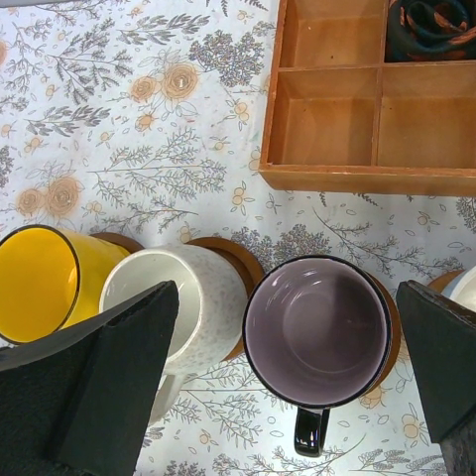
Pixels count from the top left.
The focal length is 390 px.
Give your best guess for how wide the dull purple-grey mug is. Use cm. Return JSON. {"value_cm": 8.5}
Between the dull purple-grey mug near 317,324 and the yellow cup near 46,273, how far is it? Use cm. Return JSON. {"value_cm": 23.8}
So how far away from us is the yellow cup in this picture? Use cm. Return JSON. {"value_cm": 33.4}
